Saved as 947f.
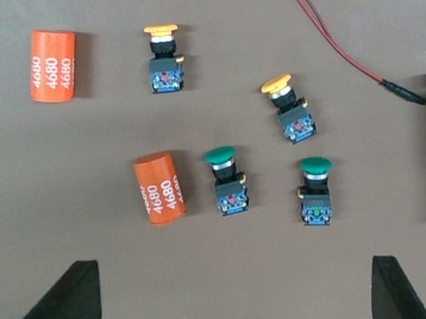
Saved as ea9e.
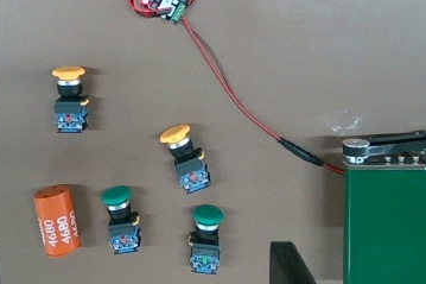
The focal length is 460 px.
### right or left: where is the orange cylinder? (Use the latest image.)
Left

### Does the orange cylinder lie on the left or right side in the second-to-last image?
Left

